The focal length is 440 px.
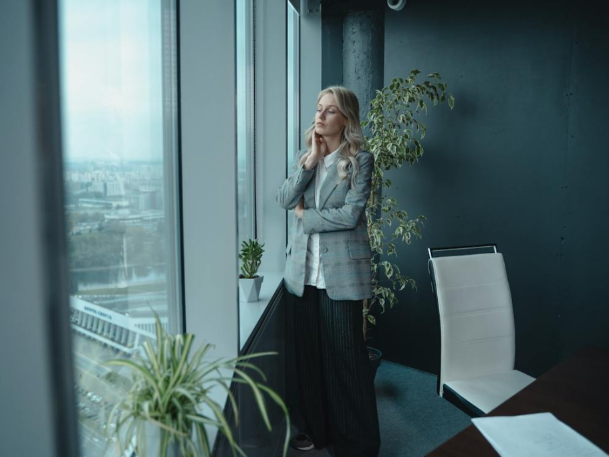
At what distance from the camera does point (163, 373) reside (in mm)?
630

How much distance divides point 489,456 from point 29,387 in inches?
35.9

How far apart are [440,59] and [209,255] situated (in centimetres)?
264

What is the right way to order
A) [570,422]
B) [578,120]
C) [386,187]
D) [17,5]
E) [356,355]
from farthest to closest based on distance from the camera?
[386,187], [578,120], [356,355], [570,422], [17,5]

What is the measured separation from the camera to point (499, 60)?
3097mm

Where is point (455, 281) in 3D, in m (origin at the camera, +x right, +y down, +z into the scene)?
(0.71, 0.25, 2.07)

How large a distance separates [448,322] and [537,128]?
1.75 metres

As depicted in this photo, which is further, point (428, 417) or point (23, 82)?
point (428, 417)

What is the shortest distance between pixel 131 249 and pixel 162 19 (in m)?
0.72

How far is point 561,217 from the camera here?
2.96 m

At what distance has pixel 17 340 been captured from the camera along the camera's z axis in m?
0.50

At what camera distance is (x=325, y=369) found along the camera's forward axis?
236 centimetres

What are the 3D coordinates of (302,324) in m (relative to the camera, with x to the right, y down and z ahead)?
(-0.01, 0.53, 2.42)

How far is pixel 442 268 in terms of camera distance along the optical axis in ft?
6.73

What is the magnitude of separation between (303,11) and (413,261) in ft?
7.27

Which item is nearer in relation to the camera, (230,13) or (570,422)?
(570,422)

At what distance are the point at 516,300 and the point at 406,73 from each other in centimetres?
189

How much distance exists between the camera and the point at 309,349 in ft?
7.89

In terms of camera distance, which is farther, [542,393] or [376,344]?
[376,344]

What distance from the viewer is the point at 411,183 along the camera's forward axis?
11.3 ft

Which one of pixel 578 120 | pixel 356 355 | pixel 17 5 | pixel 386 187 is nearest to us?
pixel 17 5

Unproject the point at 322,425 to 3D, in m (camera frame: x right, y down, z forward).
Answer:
(0.10, 1.11, 2.46)

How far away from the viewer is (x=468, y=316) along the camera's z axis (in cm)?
207
